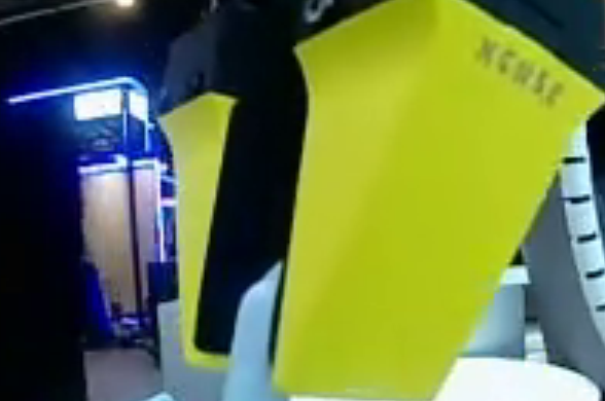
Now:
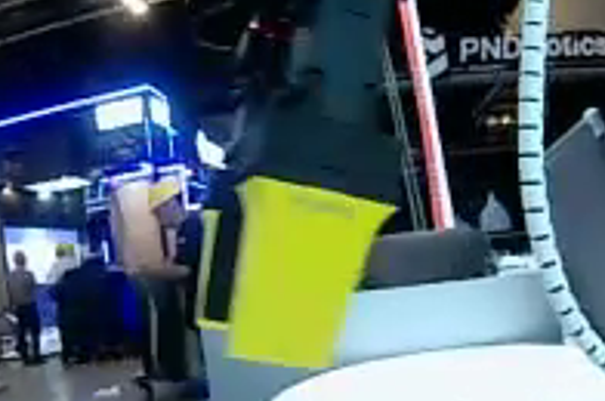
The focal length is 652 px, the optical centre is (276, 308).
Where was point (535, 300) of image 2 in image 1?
[510, 314]
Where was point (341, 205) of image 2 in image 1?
moved
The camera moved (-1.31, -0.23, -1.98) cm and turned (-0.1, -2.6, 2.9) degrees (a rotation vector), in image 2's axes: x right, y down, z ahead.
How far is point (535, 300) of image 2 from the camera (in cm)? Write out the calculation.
Same point in image 1: (510, 314)
Lens distortion: too large to triangulate
Depth by eye ≈ 138.1 cm
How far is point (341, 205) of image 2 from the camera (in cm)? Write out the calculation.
Same point in image 1: it moved, so can't triangulate
Depth by eye ≈ 14.0 cm
